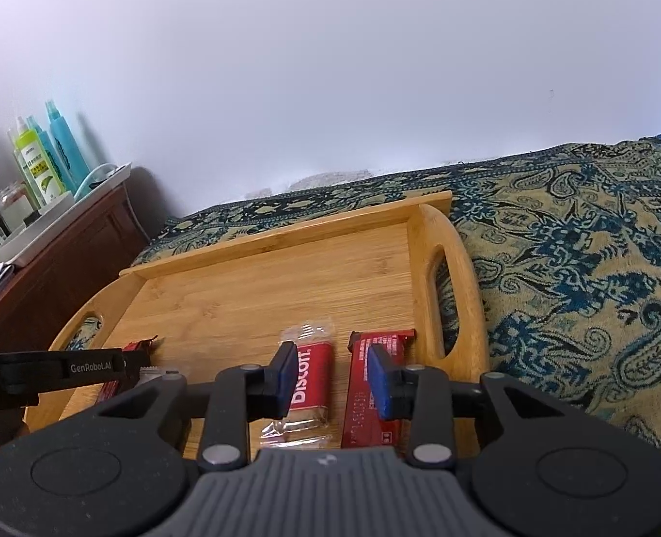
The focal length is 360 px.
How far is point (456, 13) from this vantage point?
1.153 ft

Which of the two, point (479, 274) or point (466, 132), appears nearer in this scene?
point (479, 274)

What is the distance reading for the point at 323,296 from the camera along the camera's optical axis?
0.259m

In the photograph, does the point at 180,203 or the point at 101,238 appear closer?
the point at 101,238

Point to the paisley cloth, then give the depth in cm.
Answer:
(599, 294), 18.2 cm

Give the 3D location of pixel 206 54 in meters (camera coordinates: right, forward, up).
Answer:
(-0.185, 0.448, 0.319)

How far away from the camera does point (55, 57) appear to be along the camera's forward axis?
466 millimetres

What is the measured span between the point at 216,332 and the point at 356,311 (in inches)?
4.33

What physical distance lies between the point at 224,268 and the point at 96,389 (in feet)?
0.560

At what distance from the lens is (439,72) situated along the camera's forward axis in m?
0.407

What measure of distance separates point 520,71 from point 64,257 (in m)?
0.687

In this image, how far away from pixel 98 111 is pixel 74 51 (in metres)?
0.141

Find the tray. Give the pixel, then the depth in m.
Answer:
(284, 284), 0.286 m

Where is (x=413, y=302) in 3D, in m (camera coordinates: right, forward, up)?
(0.053, 0.226, -0.021)

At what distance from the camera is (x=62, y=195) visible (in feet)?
1.543

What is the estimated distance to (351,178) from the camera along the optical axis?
1.666 feet

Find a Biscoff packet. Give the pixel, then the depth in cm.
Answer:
(311, 381), 18.9 cm

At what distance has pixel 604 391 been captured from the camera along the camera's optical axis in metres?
0.134

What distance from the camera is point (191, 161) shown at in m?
0.570
